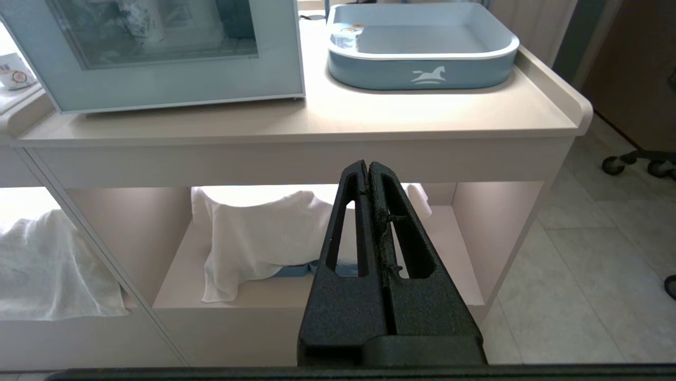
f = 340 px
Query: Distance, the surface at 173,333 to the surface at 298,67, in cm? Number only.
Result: 79.4
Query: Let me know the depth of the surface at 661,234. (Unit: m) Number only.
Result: 1.463
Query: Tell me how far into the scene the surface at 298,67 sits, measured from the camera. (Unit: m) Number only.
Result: 0.516
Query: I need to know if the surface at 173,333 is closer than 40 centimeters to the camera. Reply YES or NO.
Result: NO
